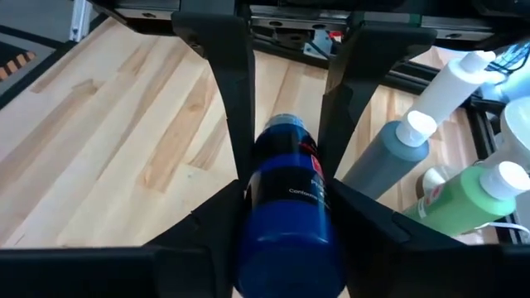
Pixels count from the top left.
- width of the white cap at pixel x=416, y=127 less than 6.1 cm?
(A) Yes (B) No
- A
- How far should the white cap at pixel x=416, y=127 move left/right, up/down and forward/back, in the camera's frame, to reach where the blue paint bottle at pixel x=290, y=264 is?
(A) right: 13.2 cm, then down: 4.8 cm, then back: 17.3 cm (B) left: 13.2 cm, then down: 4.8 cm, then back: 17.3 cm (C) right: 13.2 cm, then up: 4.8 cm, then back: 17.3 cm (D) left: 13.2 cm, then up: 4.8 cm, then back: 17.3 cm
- B
